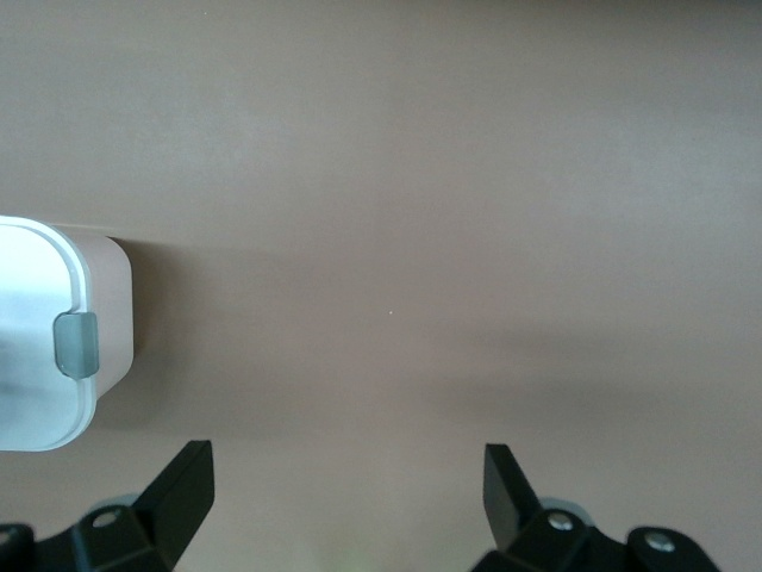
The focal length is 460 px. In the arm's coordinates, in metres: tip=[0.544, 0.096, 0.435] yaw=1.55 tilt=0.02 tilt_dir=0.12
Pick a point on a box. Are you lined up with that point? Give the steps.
Box: pixel (48, 359)
Where the gripper would land: (371, 287)
Error right in the picture ≈ -0.310 m
Error up in the picture ≈ -0.043 m
Picture right, in the arm's axes = (cos(yaw), sin(yaw)) = (cos(1.55), sin(1.55)) = (0.021, 1.000)
Picture up, in the arm's axes = (-sin(yaw), cos(yaw)) = (-1.000, 0.021)
Move = error right × picture right + error up × picture up = -0.310 × (0.021, 1.000) + (-0.043) × (-1.000, 0.021) = (0.036, -0.311) m
New position = tip + move = (0.544, 0.096) + (0.036, -0.311) = (0.580, -0.215) m
Distance to move = √(0.036² + (-0.311)²) = 0.313 m
Lined up (within 0.02 m)? 0.313 ≥ 0.02, so no
